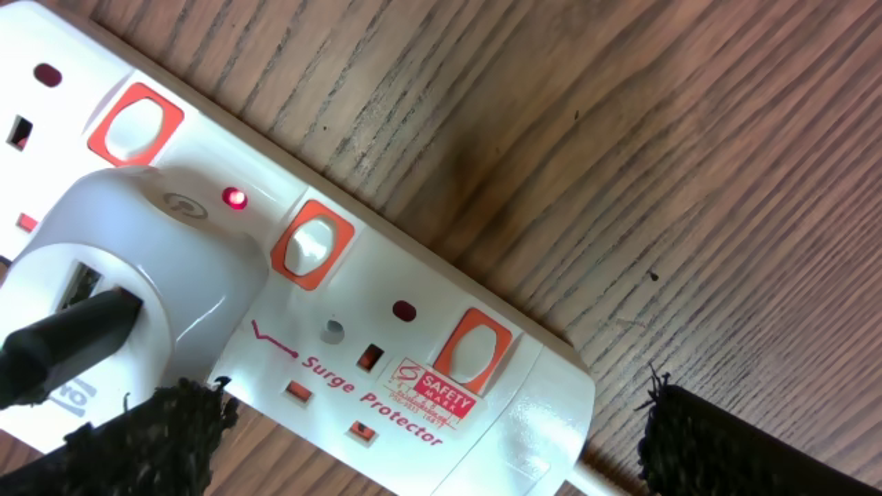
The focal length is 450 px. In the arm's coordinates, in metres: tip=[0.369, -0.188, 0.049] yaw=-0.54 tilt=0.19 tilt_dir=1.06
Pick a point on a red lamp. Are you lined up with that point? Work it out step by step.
Red lamp: at (234, 200)
Where the gripper would land: (437, 342)
Offset right in the image: about -0.054 m
Offset up in the image: about 0.039 m
Image right, in the arm's axes = (cos(yaw), sin(yaw)) = (cos(-0.54), sin(-0.54)) = (0.858, -0.514)
Image up, in the arm's axes = (-sin(yaw), cos(yaw)) = (0.514, 0.858)
Move = offset right * image right + offset up * image up = -0.054 * (0.858, -0.514) + 0.039 * (0.514, 0.858) = (-0.026, 0.061) m
Goal = tip + move = (0.369, -0.188) + (-0.026, 0.061) = (0.343, -0.127) m
Length of the move = sqrt((-0.026)^2 + 0.061^2) = 0.066 m
Lined up (within 0.02 m)? 0.066 >= 0.02, so no
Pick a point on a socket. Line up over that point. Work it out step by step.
Socket: at (330, 393)
Where the gripper would land: (437, 342)
Offset right in the image: about -0.031 m
Offset up in the image: about -0.017 m
Image right, in the arm's axes = (cos(yaw), sin(yaw)) = (cos(-0.54), sin(-0.54)) = (0.858, -0.514)
Image up, in the arm's axes = (-sin(yaw), cos(yaw)) = (0.514, 0.858)
Move = offset right * image right + offset up * image up = -0.031 * (0.858, -0.514) + (-0.017) * (0.514, 0.858) = (-0.035, 0.001) m
Goal = tip + move = (0.369, -0.188) + (-0.035, 0.001) = (0.334, -0.187) m
Length of the move = sqrt((-0.035)^2 + 0.001^2) = 0.035 m
Lined up to begin with (within 0.02 m)? 0.035 >= 0.02, so no
